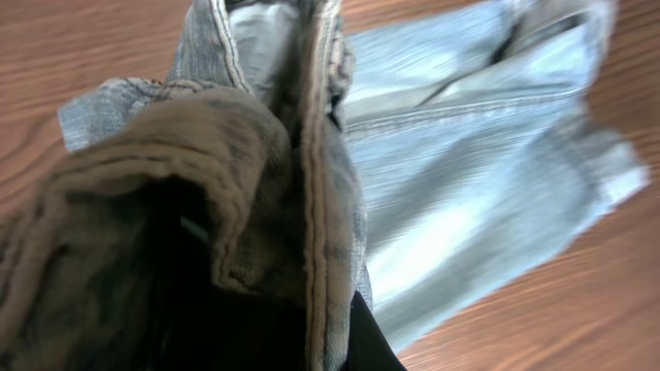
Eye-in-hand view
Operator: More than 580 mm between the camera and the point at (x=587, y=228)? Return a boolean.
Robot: false
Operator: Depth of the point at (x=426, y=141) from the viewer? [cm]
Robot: Maybe 24.1 cm.
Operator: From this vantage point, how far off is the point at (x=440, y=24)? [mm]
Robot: About 240 mm.
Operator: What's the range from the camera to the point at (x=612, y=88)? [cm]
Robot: Close to 27.8 cm.
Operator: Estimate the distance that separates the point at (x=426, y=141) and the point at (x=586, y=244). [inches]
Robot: Approximately 7.3 in.
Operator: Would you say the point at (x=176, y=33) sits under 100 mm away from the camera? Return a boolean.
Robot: false
